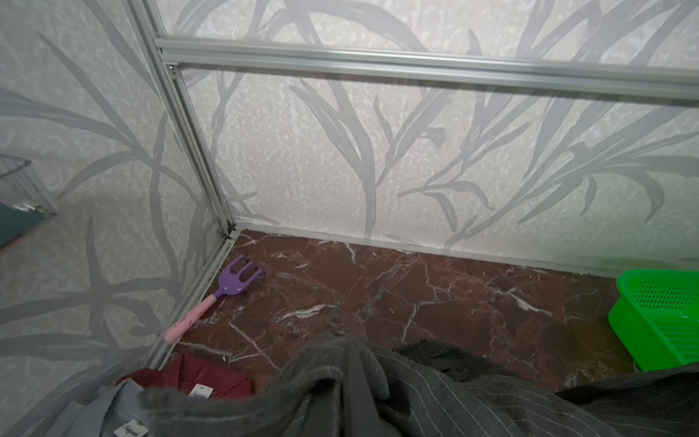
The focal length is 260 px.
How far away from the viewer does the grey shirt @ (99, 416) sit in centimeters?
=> 32.7
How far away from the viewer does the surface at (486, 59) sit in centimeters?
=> 38.2
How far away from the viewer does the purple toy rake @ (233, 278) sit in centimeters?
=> 54.5
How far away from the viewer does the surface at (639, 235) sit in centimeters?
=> 57.1
